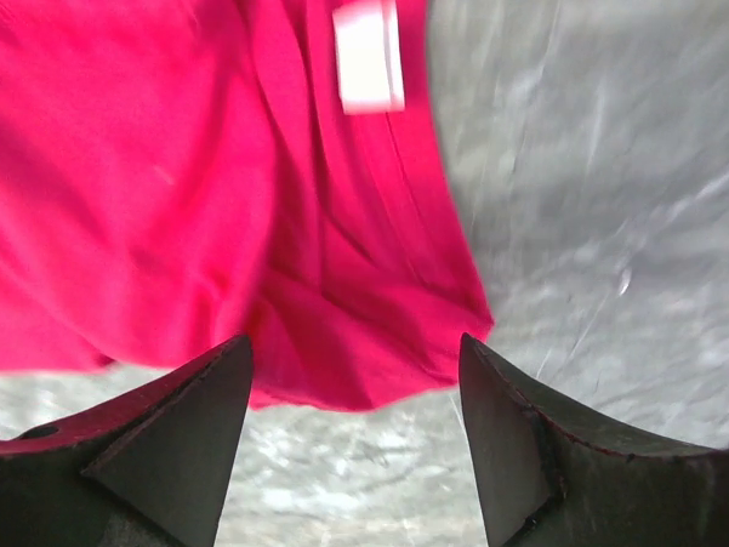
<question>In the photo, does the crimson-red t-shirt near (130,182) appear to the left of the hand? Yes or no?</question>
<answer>yes</answer>
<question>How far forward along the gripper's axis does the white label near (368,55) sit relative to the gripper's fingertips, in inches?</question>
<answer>about 2.5 in</answer>
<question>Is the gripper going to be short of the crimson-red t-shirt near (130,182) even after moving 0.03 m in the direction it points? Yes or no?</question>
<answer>yes</answer>
